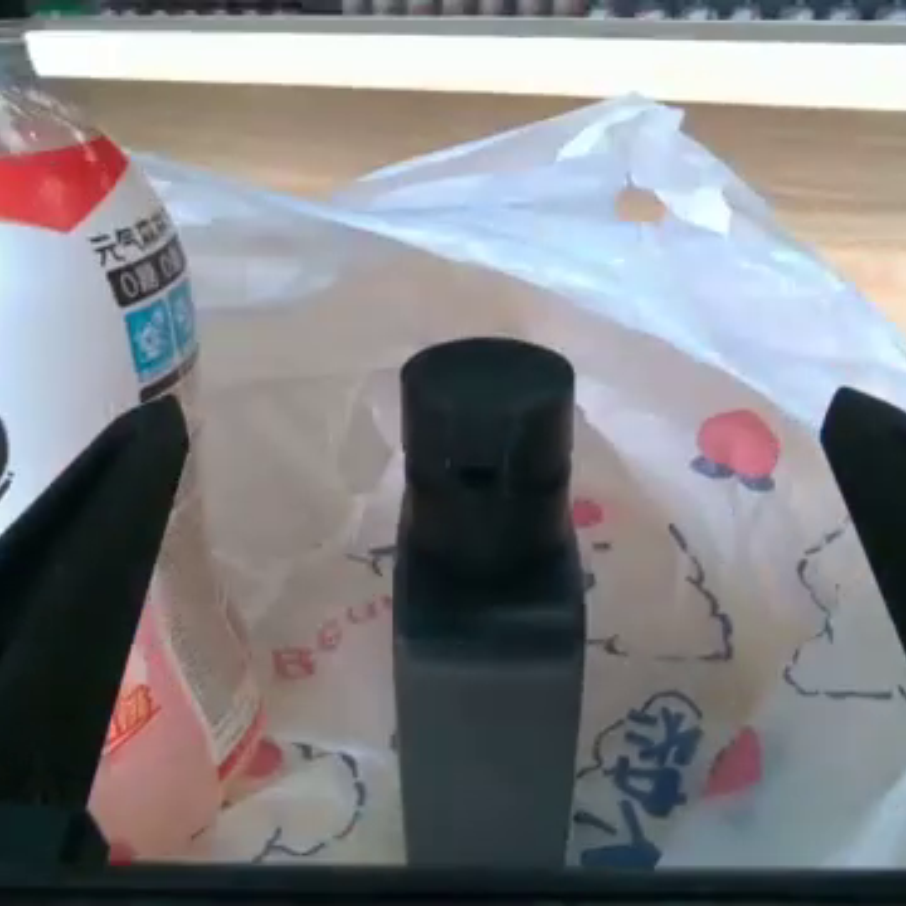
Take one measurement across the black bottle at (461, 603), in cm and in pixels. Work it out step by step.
True size: about 3.5 cm
Endpoints: (393, 603), (582, 603)
Apparent size = 582 - 393 = 189 px
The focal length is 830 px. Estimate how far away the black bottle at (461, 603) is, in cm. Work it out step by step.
Distance = focal length * true size / apparent size = 830 * 3.5 / 189 = 15.4 cm
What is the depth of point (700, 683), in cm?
26.2
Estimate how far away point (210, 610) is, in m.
0.209
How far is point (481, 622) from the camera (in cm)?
15.0
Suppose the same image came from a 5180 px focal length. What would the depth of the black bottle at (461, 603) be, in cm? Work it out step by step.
Distance = focal length * true size / apparent size = 5180 * 3.5 / 189 = 95.9 cm
